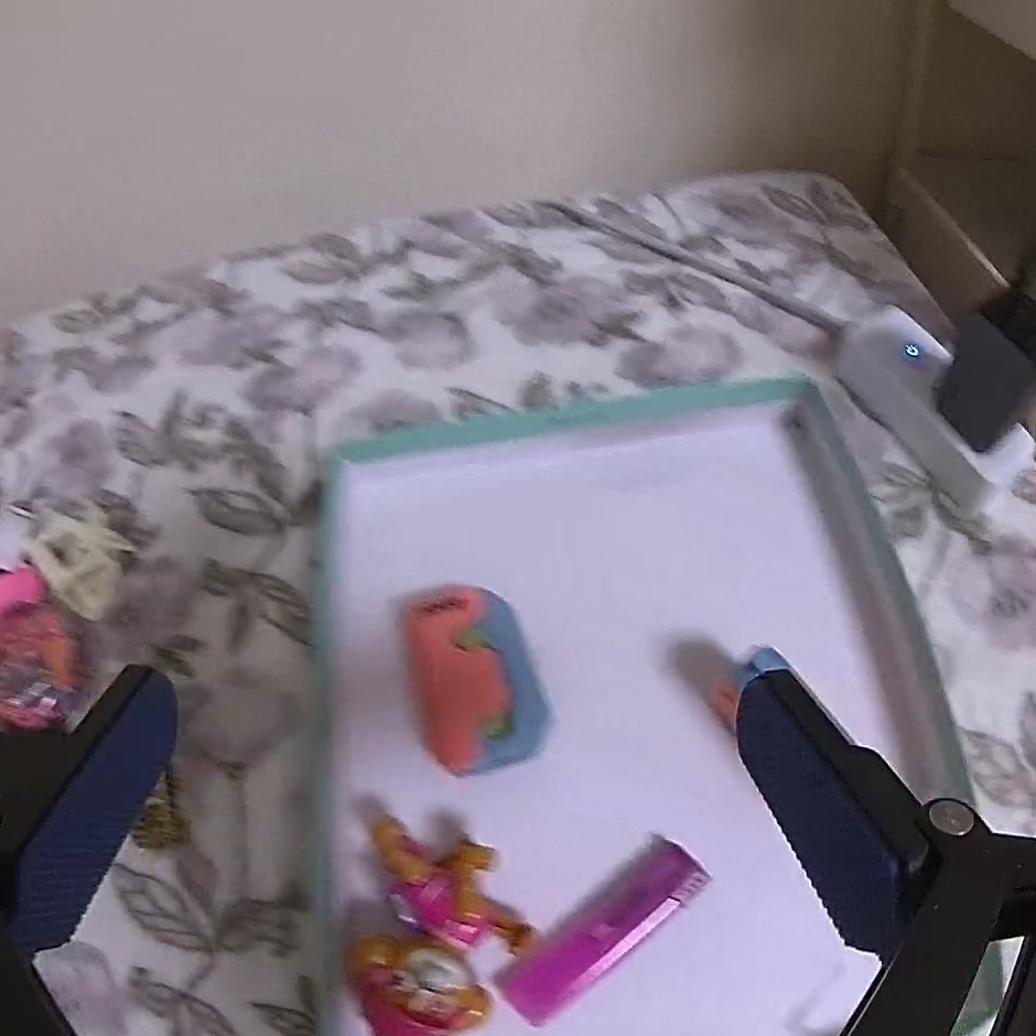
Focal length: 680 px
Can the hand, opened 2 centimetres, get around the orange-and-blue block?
No.
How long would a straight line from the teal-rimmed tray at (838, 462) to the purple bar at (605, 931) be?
21.4 centimetres.
